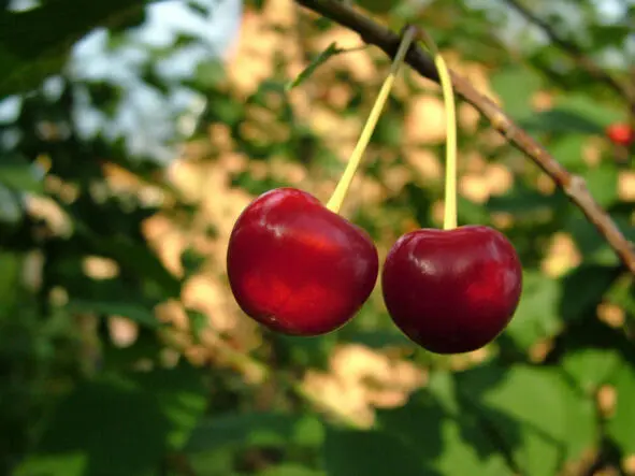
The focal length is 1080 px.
Find the true width of the pair of cherry at (343, 258). Give it in cm.
Answer: Something like 4.3 cm.
What's the 3D distance the red cherry at (299, 263) to the cherry stem at (449, 133) in cm?
Answer: I'd say 3.2 cm.
Whats the length of the cherry stem at (449, 133)
Give it in cm.
Answer: That's around 3.1 cm.
Let's figure out how wide the red cherry at (299, 263) is. Give it in cm.
Answer: I'd put it at 2.2 cm.
How far does the pair of cherry at (343, 258) lie from the point of view of this shot in cm?
Answer: It's roughly 15.9 cm from the lens.
Estimate the distance between the camera and the cherry stem at (449, 133). Give it in cm.
Answer: 16.9 cm from the camera.
How much distance separates the camera from the red cherry at (299, 263) in cm?
Answer: Around 15.9 cm.
